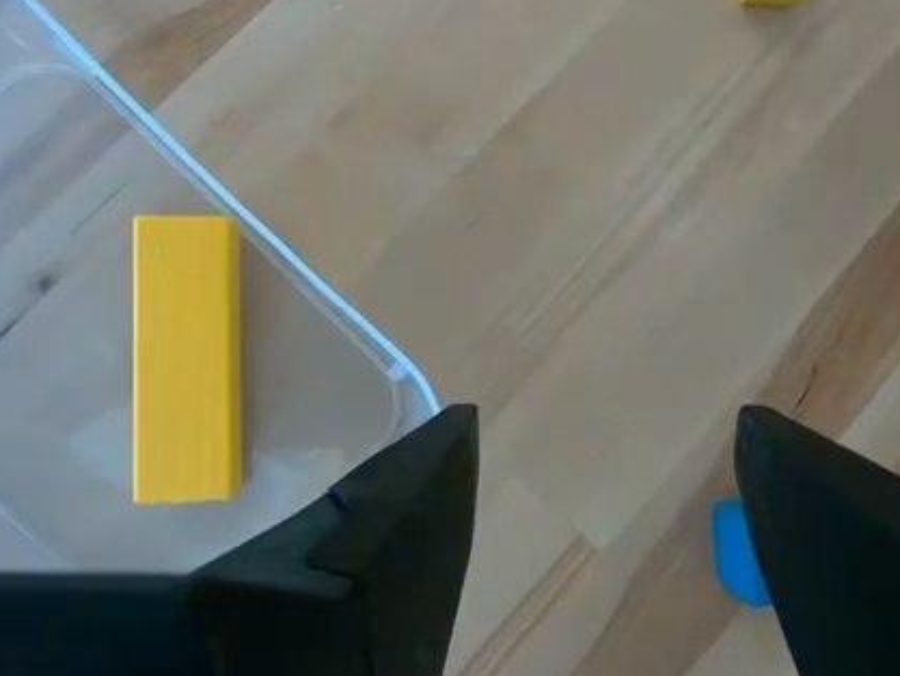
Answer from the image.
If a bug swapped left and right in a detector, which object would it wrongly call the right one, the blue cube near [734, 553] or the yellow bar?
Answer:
the yellow bar
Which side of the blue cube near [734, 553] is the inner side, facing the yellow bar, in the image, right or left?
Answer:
left
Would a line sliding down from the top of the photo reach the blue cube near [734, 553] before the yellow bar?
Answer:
no
